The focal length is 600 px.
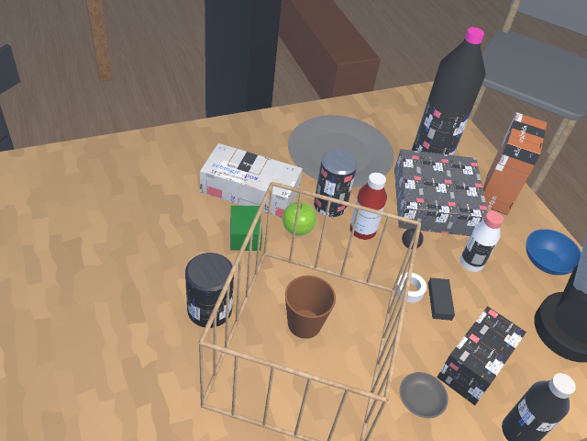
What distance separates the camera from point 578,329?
0.966m

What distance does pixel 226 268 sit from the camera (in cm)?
92.7

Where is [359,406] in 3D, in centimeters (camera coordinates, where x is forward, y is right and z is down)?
(91.6, 10.1, 28.2)

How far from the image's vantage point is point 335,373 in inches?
37.37

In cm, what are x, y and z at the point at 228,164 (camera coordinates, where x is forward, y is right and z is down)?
(115.5, -12.4, -10.6)

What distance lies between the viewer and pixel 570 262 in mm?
1139

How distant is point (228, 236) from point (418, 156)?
0.423m

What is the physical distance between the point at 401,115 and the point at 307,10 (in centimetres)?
161.2

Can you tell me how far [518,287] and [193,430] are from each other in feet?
2.064

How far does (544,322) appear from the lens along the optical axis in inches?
39.96

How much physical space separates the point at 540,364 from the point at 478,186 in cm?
36.2

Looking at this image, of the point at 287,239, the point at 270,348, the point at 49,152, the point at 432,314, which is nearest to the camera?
the point at 270,348

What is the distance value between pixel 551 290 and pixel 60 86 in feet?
7.522

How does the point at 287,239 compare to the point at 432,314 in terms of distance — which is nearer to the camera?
the point at 432,314

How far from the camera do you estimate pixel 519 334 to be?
3.099 feet

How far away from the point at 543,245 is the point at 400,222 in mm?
282

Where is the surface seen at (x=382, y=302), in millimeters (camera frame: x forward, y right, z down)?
(1049, 154, 143)

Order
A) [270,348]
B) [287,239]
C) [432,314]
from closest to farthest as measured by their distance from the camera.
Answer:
[270,348] < [432,314] < [287,239]

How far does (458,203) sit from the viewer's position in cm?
114.9

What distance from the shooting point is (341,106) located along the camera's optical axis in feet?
4.631

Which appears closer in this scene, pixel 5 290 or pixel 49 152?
pixel 5 290

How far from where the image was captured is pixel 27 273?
101.5 cm

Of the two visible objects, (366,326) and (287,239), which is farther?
(287,239)
